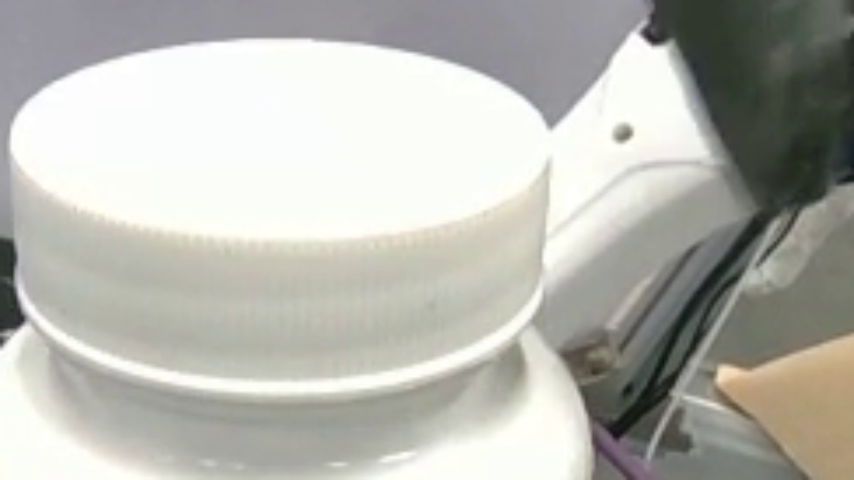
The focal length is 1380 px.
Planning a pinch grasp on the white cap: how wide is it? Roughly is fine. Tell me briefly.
Just about 0.04 m.
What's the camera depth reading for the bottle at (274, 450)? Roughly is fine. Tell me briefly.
Somewhere near 0.09 m.
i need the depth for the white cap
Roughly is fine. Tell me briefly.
Approximately 0.09 m.
